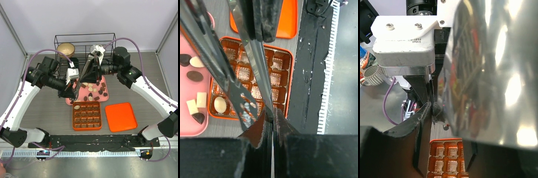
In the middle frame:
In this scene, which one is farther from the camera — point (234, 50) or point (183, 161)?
point (234, 50)

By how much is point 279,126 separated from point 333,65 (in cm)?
45.4

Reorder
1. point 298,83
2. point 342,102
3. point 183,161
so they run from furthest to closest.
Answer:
point 342,102, point 298,83, point 183,161

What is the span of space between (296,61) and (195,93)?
0.933ft

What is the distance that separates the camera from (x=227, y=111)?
0.39 meters

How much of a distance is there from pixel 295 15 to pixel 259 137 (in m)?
0.46

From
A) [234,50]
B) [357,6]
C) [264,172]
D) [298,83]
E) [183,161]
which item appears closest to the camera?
[183,161]

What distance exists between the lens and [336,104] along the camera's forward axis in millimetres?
487

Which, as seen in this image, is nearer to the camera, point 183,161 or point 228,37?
point 183,161

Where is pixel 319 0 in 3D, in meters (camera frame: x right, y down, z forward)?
(0.153, -0.269, 0.474)

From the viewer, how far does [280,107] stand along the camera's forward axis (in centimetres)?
40.4

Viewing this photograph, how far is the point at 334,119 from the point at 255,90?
0.27m

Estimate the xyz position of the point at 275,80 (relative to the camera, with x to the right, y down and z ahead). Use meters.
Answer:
(0.019, -0.022, 0.433)

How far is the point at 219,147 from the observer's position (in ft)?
0.11

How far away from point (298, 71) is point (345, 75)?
0.545 feet

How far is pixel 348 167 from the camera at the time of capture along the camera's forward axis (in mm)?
29

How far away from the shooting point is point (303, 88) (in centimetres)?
46.2

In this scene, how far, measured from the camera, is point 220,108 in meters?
0.38

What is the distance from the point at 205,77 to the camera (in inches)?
15.38

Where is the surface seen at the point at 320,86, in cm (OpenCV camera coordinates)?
(15.7, -0.8, 47.4)

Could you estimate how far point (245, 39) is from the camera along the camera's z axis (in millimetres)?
79

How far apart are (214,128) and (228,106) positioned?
0.07m

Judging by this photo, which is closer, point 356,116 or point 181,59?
point 181,59
